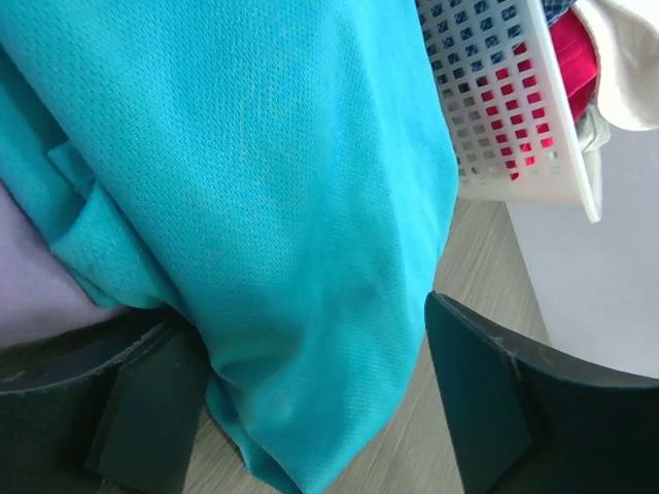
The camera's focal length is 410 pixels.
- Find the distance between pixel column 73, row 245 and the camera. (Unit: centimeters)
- About 9 cm from the camera.
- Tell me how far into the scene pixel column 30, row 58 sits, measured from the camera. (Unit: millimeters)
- Roughly 76 mm from the viewpoint.
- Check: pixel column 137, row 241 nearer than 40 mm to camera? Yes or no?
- No.
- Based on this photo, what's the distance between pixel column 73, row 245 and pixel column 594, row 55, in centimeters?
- It's about 31 cm.
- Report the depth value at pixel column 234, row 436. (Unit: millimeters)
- Close to 148 mm.
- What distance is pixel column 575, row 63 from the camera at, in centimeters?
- Roughly 25 cm.
